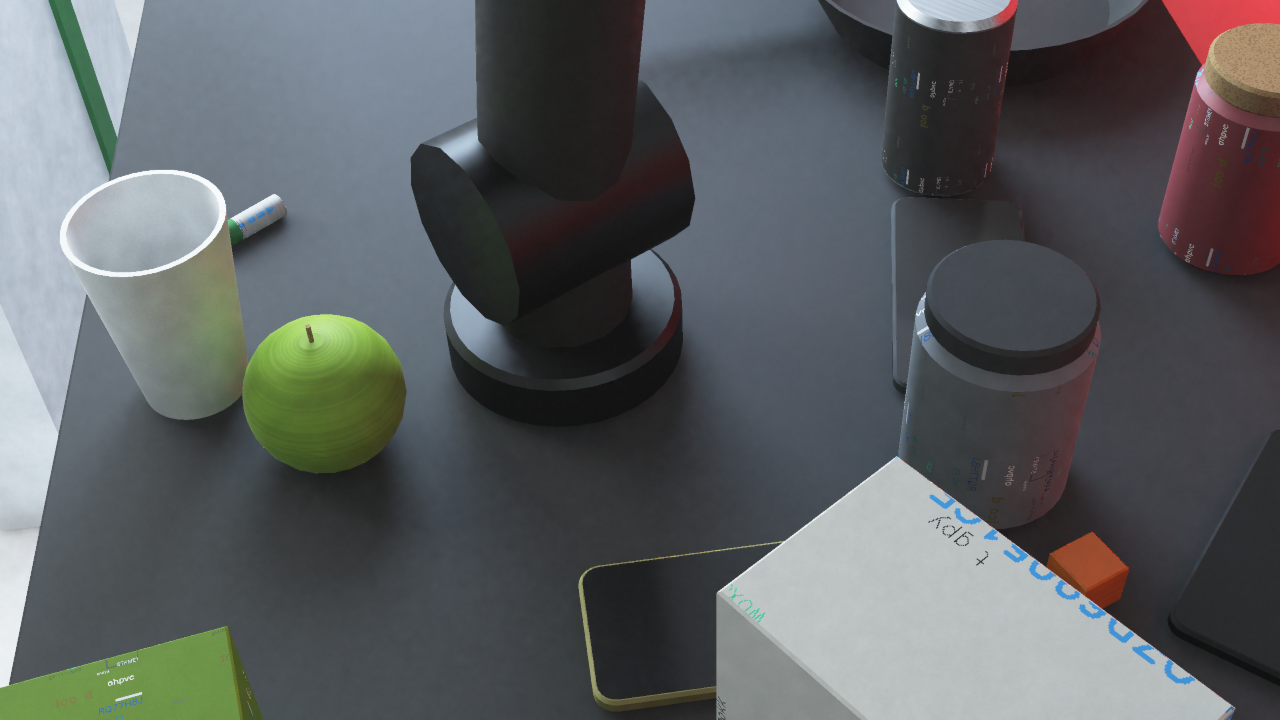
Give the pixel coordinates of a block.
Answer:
[1090, 569]

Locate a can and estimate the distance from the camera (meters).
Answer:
(945,93), 0.879 meters

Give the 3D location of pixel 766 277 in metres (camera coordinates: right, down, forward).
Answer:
(0.071, -0.047, 0.893)

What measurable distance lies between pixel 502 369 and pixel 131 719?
13.32 inches

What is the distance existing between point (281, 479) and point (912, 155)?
0.402 metres

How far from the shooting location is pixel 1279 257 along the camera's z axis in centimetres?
87.3

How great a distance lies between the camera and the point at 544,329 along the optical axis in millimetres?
801

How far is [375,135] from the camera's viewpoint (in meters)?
0.998

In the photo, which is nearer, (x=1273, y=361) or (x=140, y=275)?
(x=140, y=275)

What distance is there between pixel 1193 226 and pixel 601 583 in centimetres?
38.8

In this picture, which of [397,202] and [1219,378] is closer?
[1219,378]

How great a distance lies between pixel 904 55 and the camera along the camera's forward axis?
88.0 cm

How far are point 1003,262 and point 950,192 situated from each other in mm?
221

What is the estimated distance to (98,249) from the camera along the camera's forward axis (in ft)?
2.617

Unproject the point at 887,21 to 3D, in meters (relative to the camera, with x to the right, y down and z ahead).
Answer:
(0.166, -0.227, 1.059)

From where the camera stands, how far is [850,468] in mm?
793

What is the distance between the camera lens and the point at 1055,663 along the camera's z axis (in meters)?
0.352

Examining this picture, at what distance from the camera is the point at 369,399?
76.1 centimetres

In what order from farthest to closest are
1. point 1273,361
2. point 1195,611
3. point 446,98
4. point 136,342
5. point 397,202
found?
1. point 446,98
2. point 397,202
3. point 1273,361
4. point 136,342
5. point 1195,611
